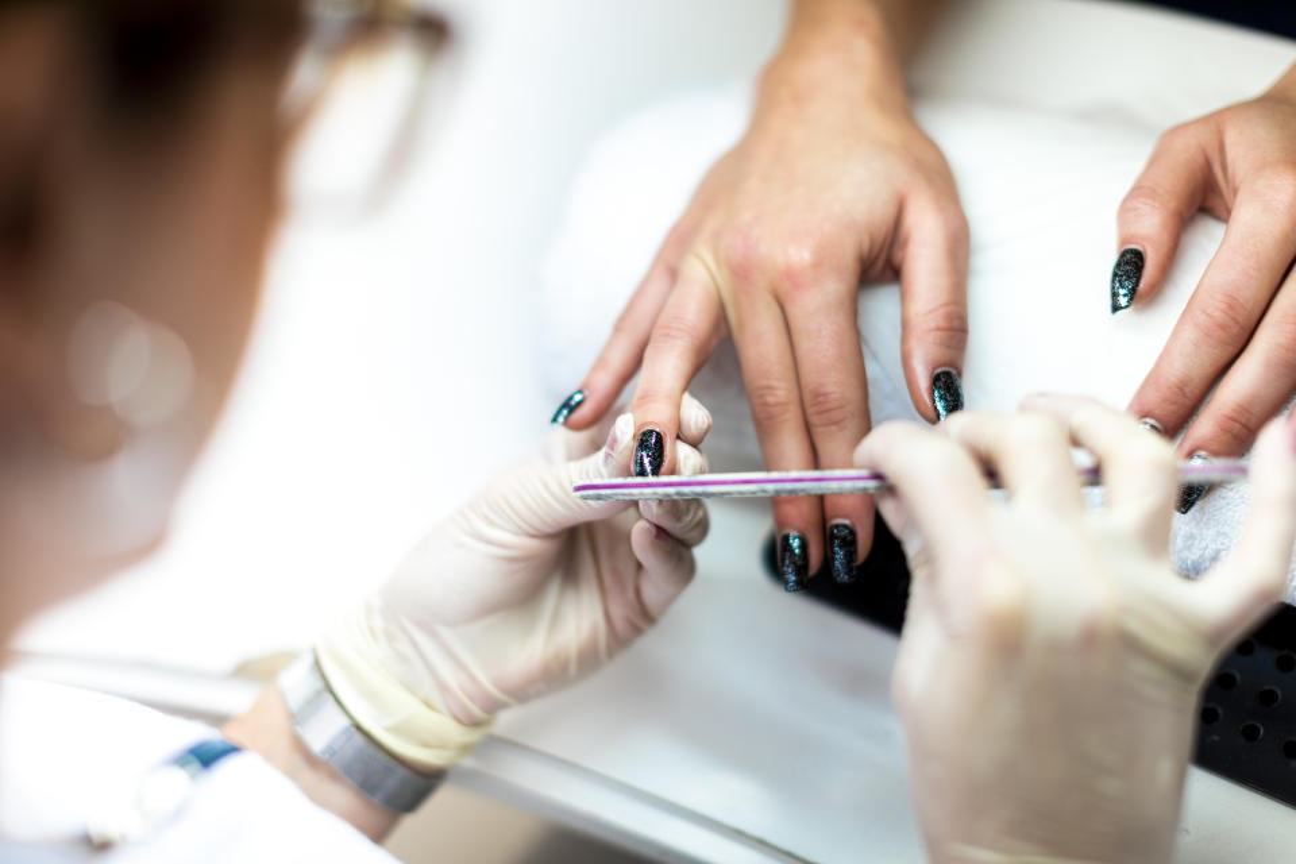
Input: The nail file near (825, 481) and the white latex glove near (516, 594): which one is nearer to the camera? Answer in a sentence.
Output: In the comparison between the nail file near (825, 481) and the white latex glove near (516, 594), the closer to the camera is the nail file.
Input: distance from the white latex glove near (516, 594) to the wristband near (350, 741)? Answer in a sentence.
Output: The real-world distance between the white latex glove near (516, 594) and the wristband near (350, 741) is approximately 0.066 meters.
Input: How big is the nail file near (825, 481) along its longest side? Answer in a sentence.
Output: Lengthwise, the nail file near (825, 481) comes in at around 0.158 meters.
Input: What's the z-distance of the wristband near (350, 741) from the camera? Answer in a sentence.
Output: The wristband near (350, 741) appears at a camera distance of 0.402 meters.
